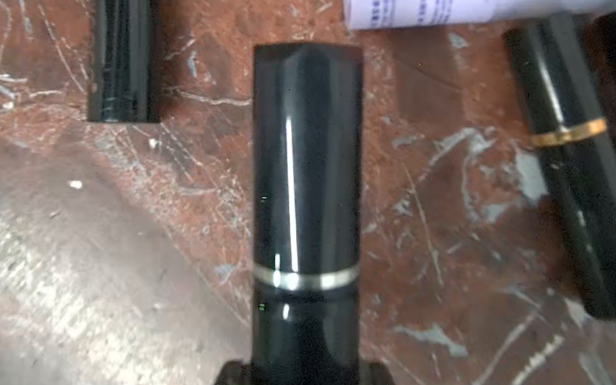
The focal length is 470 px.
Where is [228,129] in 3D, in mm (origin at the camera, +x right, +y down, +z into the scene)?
(-24, -19, 142)

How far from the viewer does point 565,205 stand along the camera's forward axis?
0.132 m

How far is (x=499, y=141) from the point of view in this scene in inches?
5.65

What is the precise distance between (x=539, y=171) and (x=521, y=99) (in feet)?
0.077

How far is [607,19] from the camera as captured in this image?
130mm

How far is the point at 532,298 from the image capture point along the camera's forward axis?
14.9 cm

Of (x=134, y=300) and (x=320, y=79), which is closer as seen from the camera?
(x=320, y=79)

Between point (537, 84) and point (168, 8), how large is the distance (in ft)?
0.359

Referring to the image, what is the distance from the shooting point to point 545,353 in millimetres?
150

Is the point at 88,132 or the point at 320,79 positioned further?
the point at 88,132

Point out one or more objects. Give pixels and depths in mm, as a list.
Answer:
- black lipstick [306, 155]: 78 mm

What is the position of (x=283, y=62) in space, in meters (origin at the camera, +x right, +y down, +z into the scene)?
(-0.004, -0.021, 0.077)

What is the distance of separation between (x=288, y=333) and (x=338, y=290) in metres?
0.011

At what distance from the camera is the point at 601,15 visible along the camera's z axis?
0.436 ft

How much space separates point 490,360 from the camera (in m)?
0.150

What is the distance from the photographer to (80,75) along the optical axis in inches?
5.50

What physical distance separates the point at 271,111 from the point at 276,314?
3.2 centimetres
